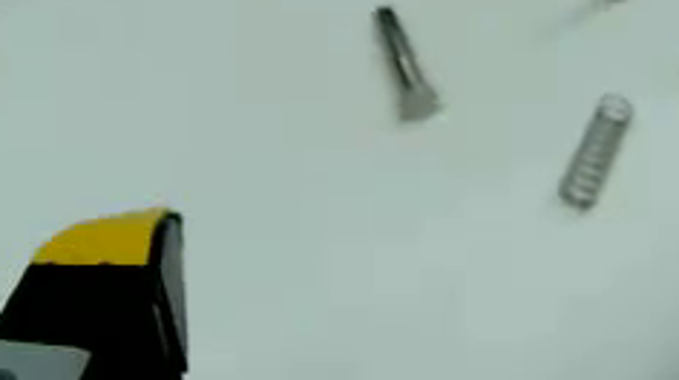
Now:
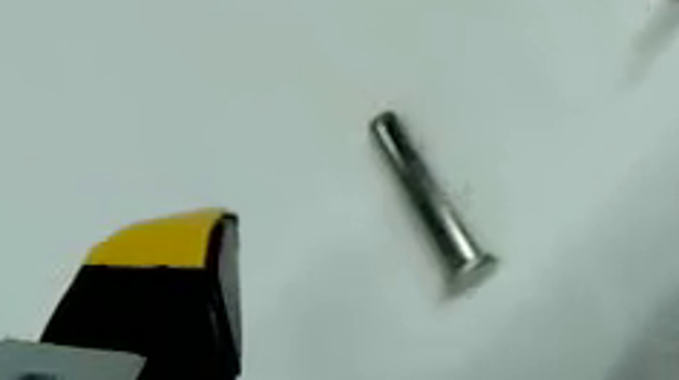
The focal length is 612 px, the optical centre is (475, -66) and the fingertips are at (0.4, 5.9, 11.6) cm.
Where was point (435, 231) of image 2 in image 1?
[401, 71]
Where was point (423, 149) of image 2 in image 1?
[405, 28]
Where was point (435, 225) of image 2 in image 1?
[402, 68]
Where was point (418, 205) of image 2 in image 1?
[394, 58]
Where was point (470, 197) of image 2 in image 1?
[429, 60]
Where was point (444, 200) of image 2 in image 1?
[413, 54]
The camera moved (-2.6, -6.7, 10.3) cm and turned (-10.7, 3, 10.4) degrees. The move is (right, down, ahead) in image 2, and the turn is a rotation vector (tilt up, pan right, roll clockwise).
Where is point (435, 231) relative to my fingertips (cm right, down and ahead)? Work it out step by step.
In image 1: (401, 71)
Lens distortion: too large to triangulate
Depth ≈ 15.9 cm
Right of the camera ≈ -1.1 cm
Down from the camera ≈ 8.4 cm
Offset = (right, down, depth) − fingertips = (-1.1, 8.4, 15.9) − (0.4, 5.9, 11.6) = (-1.5, 2.5, 4.3) cm
If I closed now, would that point be between the fingertips? no
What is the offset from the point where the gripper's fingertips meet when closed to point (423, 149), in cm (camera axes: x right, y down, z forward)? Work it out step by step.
In image 1: (405, 28)
Lens distortion: small
Without the rotation = (405, 28) rotated by (10.7, -3, -10.4) degrees = (381, -72)
Disparity in y = -72 − 149 = -221 px
Pixels from centre = -72 − (-66) = -6 px
Depth = (focal length × move down − pixels from centre × move ahead) / disparity = (612 × (-6.7) − (-6) × 10.3) / (-221) = (-4100.4 − (-61.8)) / (-221) = -4038.6 / (-221) = 18.3 cm
Right of the camera ≈ -1.6 cm
Down from the camera ≈ 6.7 cm
Offset = (right, down, depth) − fingertips = (-1.6, 6.7, 18.3) − (0.4, 5.9, 11.6) = (-2.0, 0.8, 6.7) cm
If I closed now, would that point be between the fingertips? no
